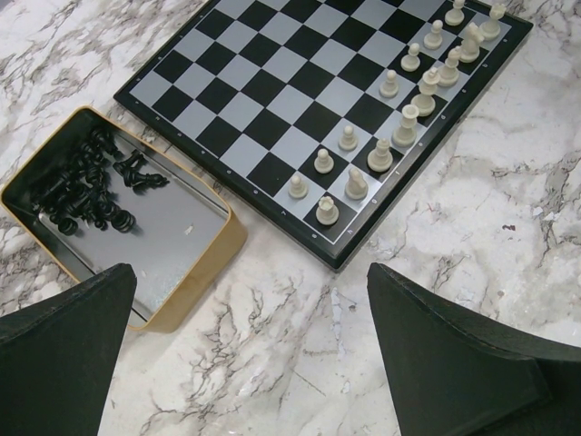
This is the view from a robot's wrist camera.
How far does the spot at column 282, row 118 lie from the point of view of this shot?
0.353 m.

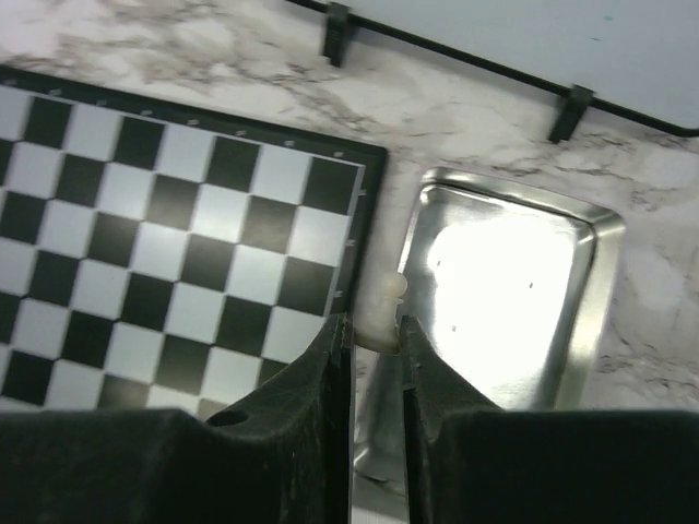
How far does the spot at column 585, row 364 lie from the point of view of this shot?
0.277 m.

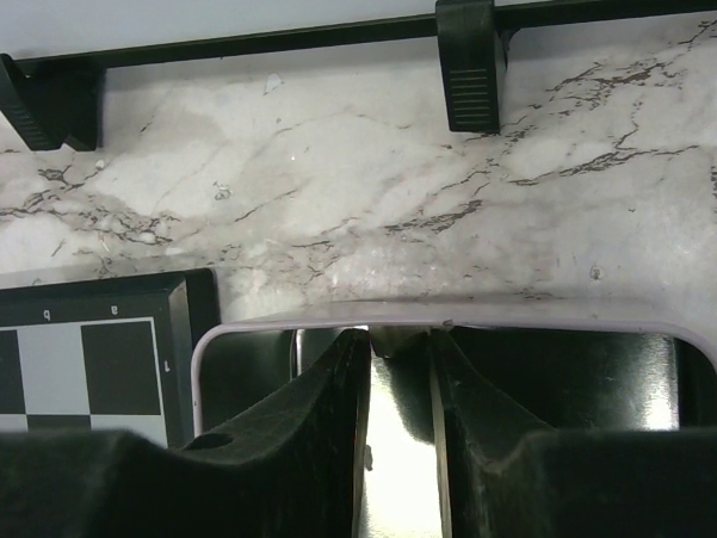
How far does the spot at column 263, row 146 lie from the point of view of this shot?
0.177 m.

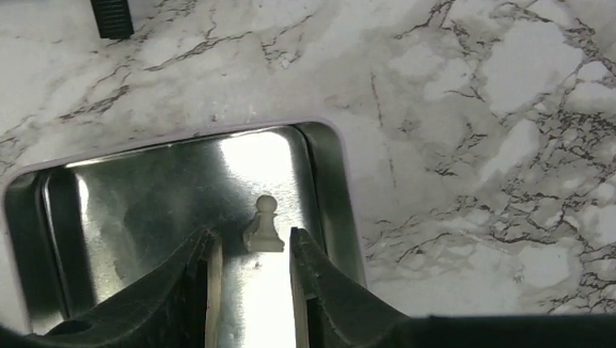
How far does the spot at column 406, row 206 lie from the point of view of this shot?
0.225 m.

